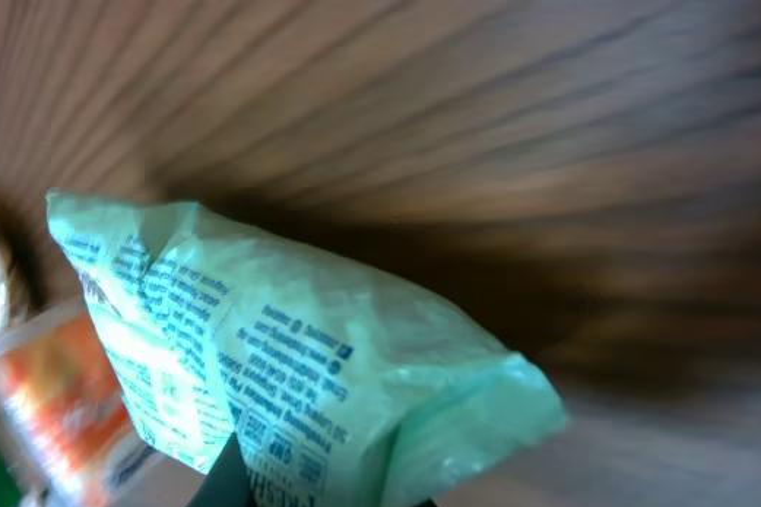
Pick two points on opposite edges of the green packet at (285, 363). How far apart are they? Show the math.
Physical span ≈ 3.6 cm
Edge pixels: (247, 469), (326, 253)
Apparent span = √((326 − 247)² + (469 − 253)²) = 230 px
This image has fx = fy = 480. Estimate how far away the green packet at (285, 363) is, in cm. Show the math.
Distance from the camera = focal length × physical span / apparent span = 480 × 3.6 / 230 = 7.5 cm
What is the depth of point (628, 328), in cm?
7.1
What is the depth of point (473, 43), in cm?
6.8
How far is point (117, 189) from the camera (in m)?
0.16
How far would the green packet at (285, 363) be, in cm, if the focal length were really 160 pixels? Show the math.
Distance from the camera = focal length × physical span / apparent span = 160 × 3.6 / 230 = 2.5 cm
